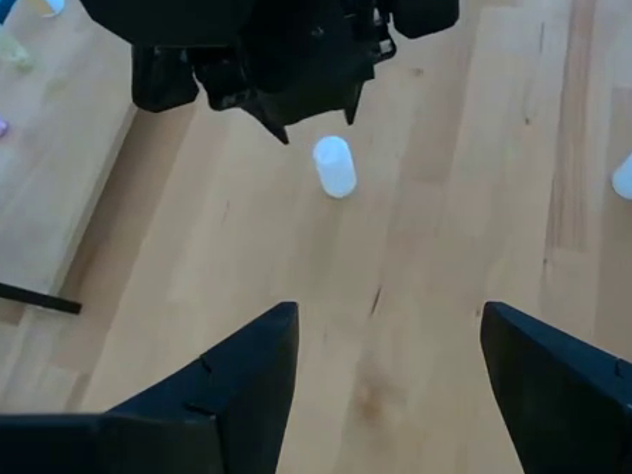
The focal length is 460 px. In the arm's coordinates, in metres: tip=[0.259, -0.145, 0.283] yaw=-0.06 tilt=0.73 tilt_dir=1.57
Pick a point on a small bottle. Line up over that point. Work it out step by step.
Small bottle: pixel (332, 153)
Going straight down, the gripper lands at: (379, 402)
Error right in the picture ≈ -0.035 m
Error up in the picture ≈ 0.198 m
Picture right, in the arm's axes = (cos(yaw), sin(yaw)) = (cos(-0.06), sin(-0.06)) = (0.998, -0.060)
Picture up, in the arm's axes = (-sin(yaw), cos(yaw)) = (0.060, 0.998)
Move = error right · picture right + error up · picture up = -0.035 · (0.998, -0.060) + 0.198 · (0.060, 0.998) = (-0.023, 0.200) m
Goal = tip + move = (0.259, -0.145) + (-0.023, 0.200) = (0.236, 0.055) m
Length of the move = √((-0.023)² + 0.200²) = 0.201 m
Lined up already (within 0.02 m)? 0.201 ≥ 0.02, so no
